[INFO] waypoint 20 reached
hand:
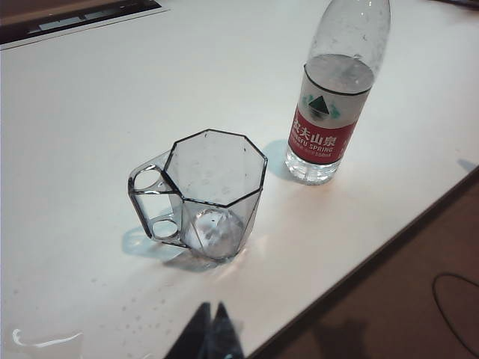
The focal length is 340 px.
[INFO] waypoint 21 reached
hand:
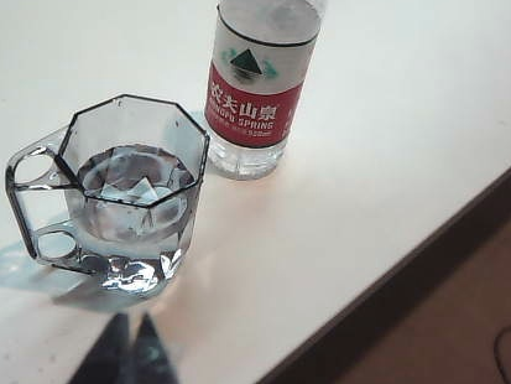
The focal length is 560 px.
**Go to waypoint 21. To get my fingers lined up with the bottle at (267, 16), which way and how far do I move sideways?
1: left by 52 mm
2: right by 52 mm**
2: right by 52 mm

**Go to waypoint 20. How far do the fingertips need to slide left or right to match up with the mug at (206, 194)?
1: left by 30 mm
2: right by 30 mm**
1: left by 30 mm

